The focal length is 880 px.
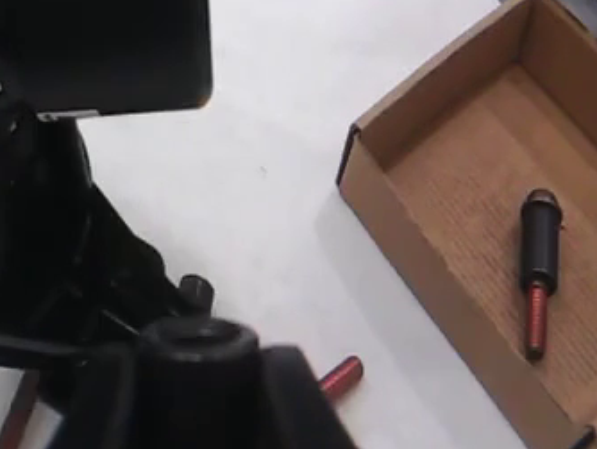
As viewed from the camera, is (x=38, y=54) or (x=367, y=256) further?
(x=367, y=256)

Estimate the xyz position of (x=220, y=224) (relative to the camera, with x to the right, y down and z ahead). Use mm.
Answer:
(-34, 0, 392)

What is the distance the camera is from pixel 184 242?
0.383 metres

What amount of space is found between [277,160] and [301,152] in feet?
0.042

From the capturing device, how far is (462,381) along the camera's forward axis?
379 mm

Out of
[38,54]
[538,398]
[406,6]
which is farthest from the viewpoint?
[406,6]

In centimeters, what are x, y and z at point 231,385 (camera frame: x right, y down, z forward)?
(-0.8, 1.9, 10.6)

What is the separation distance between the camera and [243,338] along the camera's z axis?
109mm

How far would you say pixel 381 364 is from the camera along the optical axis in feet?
1.230

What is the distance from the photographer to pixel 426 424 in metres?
0.366

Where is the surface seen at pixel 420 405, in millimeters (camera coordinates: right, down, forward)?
(48, 71, 370)

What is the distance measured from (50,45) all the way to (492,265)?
26.1 centimetres

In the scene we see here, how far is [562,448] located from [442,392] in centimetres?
4.8

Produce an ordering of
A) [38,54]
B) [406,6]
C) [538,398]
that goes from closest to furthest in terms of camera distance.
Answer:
[38,54], [538,398], [406,6]

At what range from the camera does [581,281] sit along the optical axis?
0.407 metres

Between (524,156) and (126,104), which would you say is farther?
(524,156)

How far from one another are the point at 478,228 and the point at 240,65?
13.9cm

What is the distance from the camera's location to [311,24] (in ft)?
1.532

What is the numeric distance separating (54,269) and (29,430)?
0.103 meters

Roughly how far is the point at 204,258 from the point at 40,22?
20.7cm

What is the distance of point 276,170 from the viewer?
0.414 metres

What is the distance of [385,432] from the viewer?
0.361m

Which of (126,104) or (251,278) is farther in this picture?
(251,278)
